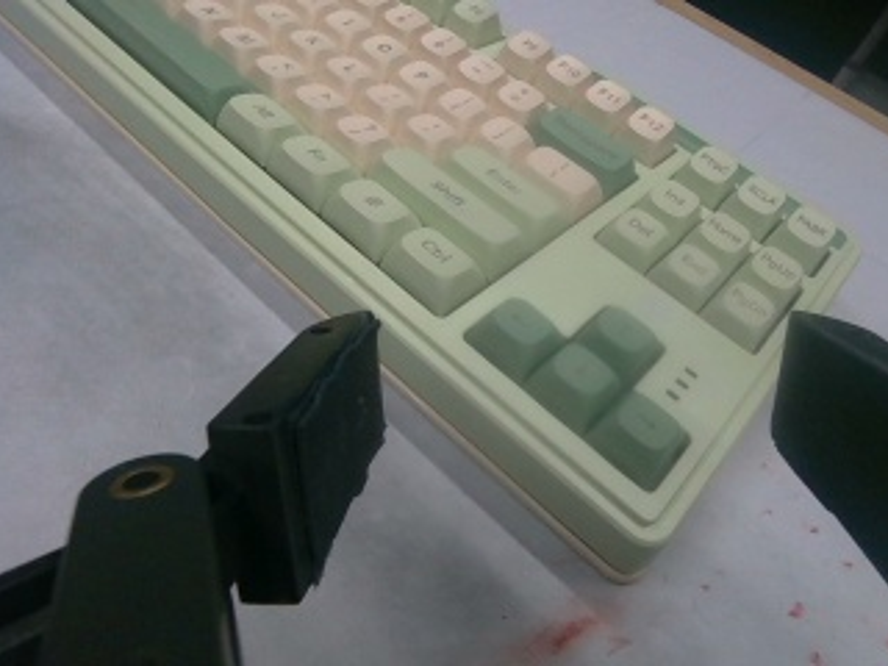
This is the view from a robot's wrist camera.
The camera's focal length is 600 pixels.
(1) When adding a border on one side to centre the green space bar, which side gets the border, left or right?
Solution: Left.
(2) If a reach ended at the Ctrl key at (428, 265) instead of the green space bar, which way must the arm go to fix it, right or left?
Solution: Left.
